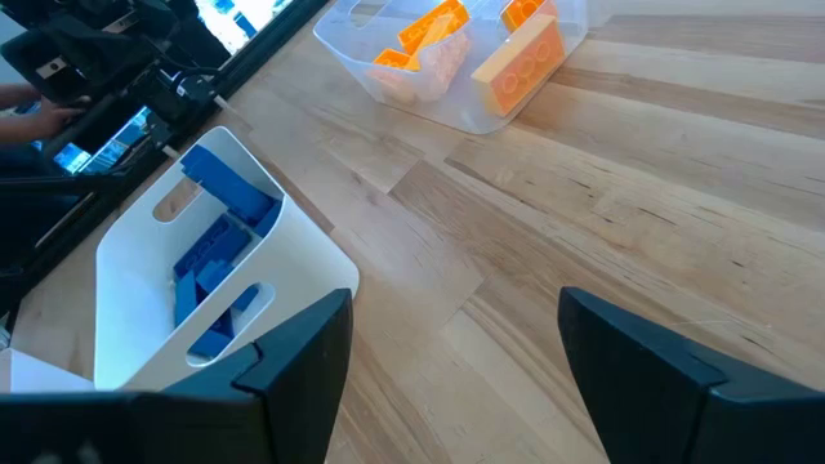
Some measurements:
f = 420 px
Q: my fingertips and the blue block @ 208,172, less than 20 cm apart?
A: No
